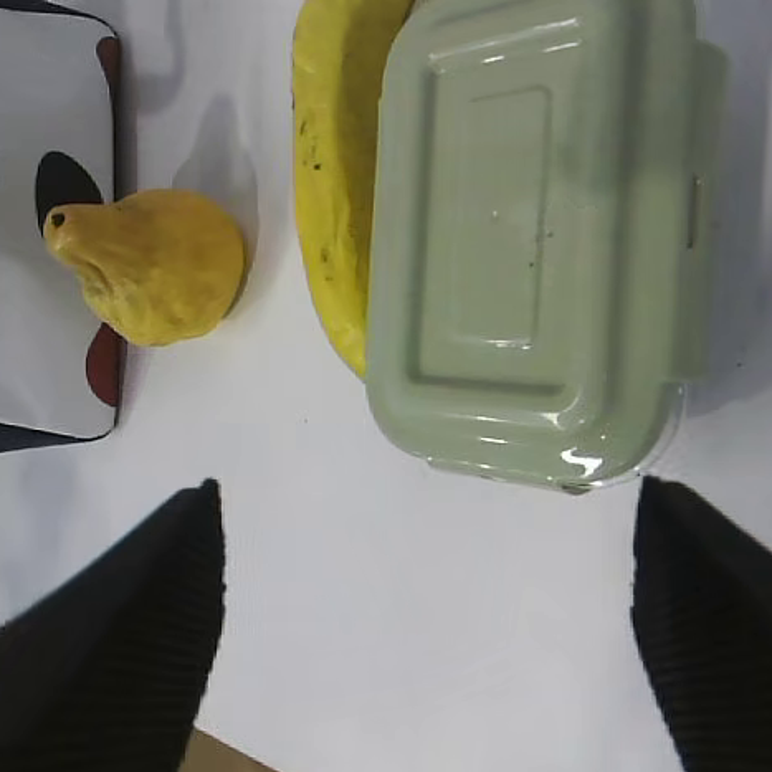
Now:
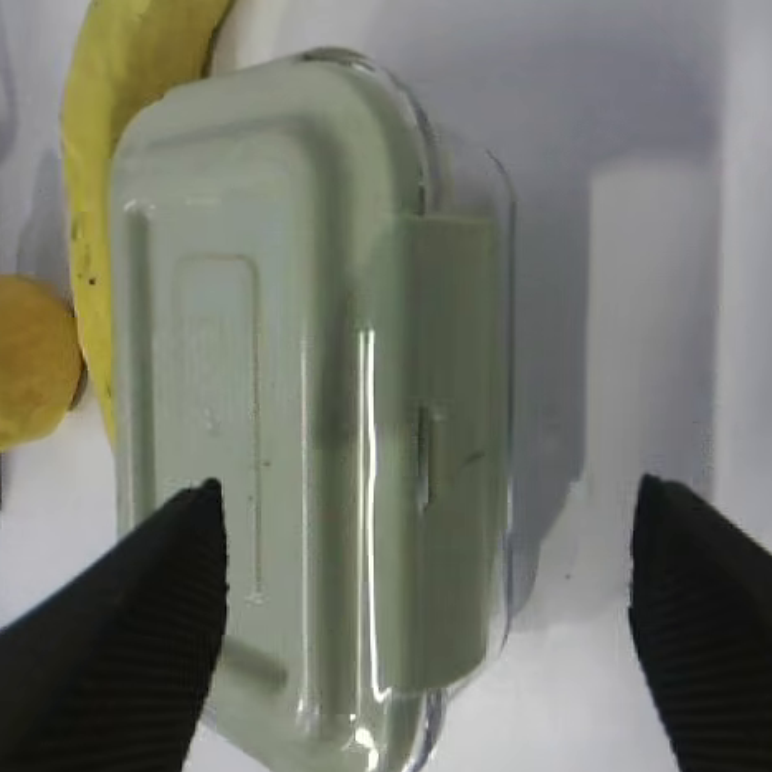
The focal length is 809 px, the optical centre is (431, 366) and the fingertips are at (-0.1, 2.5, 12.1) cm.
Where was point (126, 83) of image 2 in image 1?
[360, 12]
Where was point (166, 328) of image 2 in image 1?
[450, 153]
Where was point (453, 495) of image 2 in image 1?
[704, 247]
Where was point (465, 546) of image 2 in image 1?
[707, 287]
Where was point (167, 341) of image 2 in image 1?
[457, 161]
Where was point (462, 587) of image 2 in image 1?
[705, 316]
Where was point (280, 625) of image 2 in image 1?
[557, 354]
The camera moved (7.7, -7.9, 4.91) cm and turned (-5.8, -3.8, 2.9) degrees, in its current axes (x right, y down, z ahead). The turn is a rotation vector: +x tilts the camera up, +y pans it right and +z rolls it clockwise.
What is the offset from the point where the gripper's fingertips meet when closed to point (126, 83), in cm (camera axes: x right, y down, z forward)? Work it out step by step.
In image 1: (360, 12)
Lens distortion: small
With the camera's turn undone = (360, 12) rotated by (5.8, 3.8, -2.9) degrees = (391, -86)
Shift in x = 391 - 126 = 265 px
Pixels from centre = 391 - 431 = -40 px
Depth = (focal length * move right - pixels from centre * move ahead) / shift = (809 * 7.7 - (-40) * 4.91) / 265 = (6229.3 - (-196.4)) / 265 = 6425.7 / 265 = 24.2 cm
Right of the camera = (x - centre x) * depth / focal length = (126 - 431) * 24.2 / 809 = -9.1 cm
Down from the camera = (y - centre y) * depth / focal length = (83 - 366) * 24.2 / 809 = -8.5 cm
Offset = (right, down, depth) - fingertips = (-9.1, -8.5, 24.2) - (-0.1, 2.5, 12.1) = (-9.0, -11.0, 12.1) cm
If I closed now, would that point be between the fingertips? no
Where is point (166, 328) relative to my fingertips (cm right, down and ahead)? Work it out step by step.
In image 1: (450, 153)
Lens distortion: small
With the camera's turn undone = (450, 153) rotated by (5.8, 3.8, -2.9) degrees = (492, 60)
Shift in x = 492 - 166 = 326 px
Pixels from centre = 492 - 431 = 61 px
Depth = (focal length * move right - pixels from centre * move ahead) / shift = (809 * 7.7 - 61 * 4.91) / 326 = (6229.3 - 299.51) / 326 = 5929.79 / 326 = 18.2 cm
Right of the camera = (x - centre x) * depth / focal length = (166 - 431) * 18.2 / 809 = -6.0 cm
Down from the camera = (y - centre y) * depth / focal length = (328 - 366) * 18.2 / 809 = -0.9 cm
Offset = (right, down, depth) - fingertips = (-6.0, -0.9, 18.2) - (-0.1, 2.5, 12.1) = (-5.9, -3.4, 6.1) cm
If I closed now, would that point be between the fingertips? no
